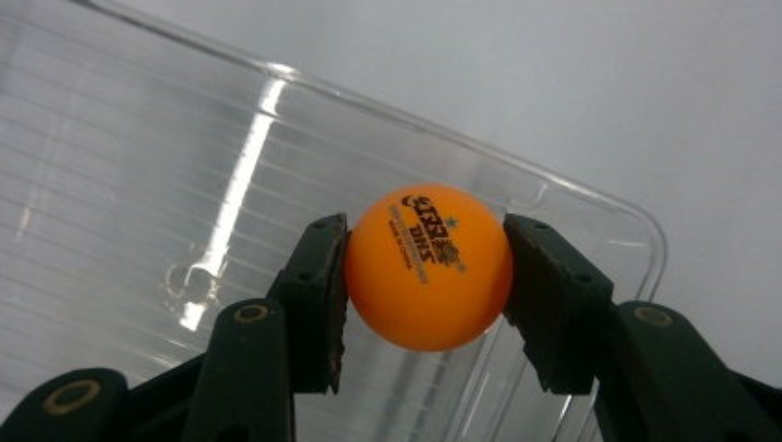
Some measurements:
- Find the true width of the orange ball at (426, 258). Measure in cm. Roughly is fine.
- 3 centimeters.
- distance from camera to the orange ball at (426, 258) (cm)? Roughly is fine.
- 7 centimeters.
